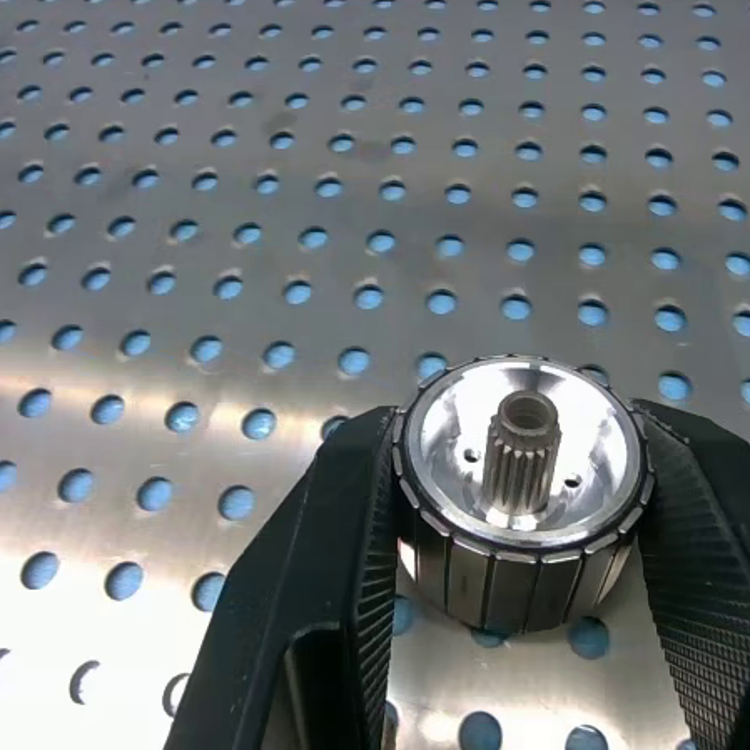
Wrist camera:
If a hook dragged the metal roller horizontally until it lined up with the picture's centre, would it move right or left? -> left
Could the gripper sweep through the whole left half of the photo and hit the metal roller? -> no
